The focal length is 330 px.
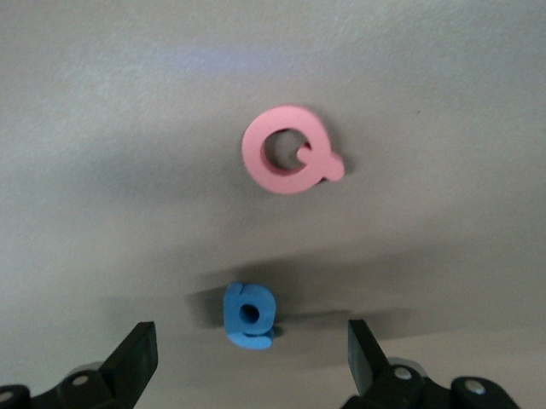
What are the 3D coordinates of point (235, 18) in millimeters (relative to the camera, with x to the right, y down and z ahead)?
(-14, -65, 114)

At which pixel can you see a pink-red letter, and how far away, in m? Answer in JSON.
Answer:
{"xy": [291, 151], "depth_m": 0.128}

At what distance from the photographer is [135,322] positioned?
17.3 centimetres

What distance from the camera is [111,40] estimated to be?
12.2 centimetres

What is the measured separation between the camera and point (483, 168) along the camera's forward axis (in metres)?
0.122

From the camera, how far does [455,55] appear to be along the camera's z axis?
0.110m

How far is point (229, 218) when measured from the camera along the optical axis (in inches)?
5.64

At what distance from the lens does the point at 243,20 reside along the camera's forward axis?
4.49 inches

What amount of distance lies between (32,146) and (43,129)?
0.010 meters

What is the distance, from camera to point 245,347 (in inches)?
6.20

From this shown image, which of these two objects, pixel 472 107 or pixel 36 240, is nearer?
pixel 472 107

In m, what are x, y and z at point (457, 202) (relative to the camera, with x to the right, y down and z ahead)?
(0.072, -0.001, 0.128)

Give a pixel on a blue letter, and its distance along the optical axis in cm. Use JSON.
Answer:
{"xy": [249, 317], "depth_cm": 15.6}

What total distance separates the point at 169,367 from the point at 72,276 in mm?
72

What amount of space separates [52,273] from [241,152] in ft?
0.395

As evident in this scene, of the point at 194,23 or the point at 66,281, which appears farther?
the point at 66,281

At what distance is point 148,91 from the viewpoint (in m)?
0.127

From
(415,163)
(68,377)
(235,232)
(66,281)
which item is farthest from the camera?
(66,281)

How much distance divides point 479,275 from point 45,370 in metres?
0.242
